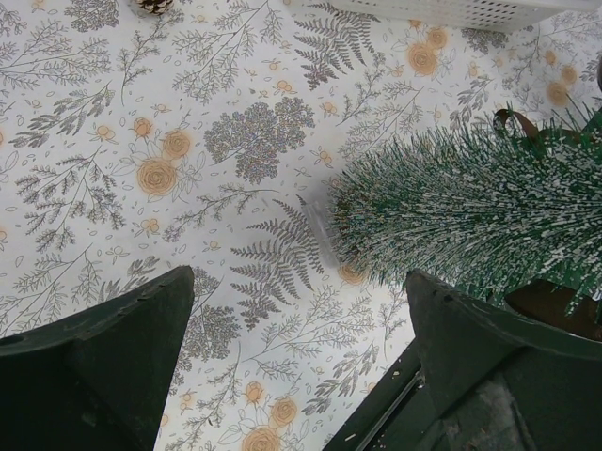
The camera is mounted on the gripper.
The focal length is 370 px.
Depth estimate for the surface at (386,67), please. (Unit: centimeters) Answer in a sentence.
I'd say 46.6 cm.

Depth estimate for the surface at (102,336), please. (Unit: centimeters) Answer in a sentence.
I'd say 8.2 cm.

Depth estimate for the surface at (553,190), please. (Unit: centimeters) Answer in a sentence.
I'd say 15.2 cm.

Depth estimate for the surface at (320,148), please. (Unit: centimeters) Answer in a sentence.
I'd say 43.2 cm.

Depth estimate for the surface at (114,217), please. (Unit: centimeters) Answer in a sentence.
I'd say 37.1 cm.

Depth estimate for the surface at (73,372), please. (Unit: centimeters) Answer in a sentence.
I'd say 7.2 cm.

What's the camera's distance to the surface at (49,261)? (Unit: centimeters) Answer in a sentence.
I'd estimate 35.3 cm.

